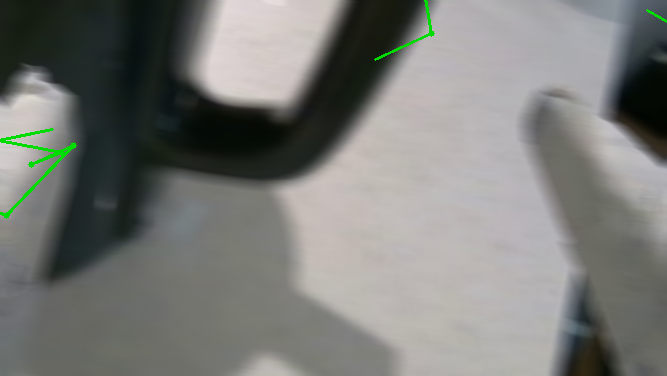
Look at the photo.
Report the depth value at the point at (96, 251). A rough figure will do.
About 9 inches

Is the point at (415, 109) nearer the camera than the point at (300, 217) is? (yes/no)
No

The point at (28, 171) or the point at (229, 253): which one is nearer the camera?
The point at (28, 171)

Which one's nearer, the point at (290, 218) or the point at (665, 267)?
The point at (665, 267)

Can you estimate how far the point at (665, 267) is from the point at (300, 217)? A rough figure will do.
About 9 inches

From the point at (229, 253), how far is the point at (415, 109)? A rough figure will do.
About 6 inches

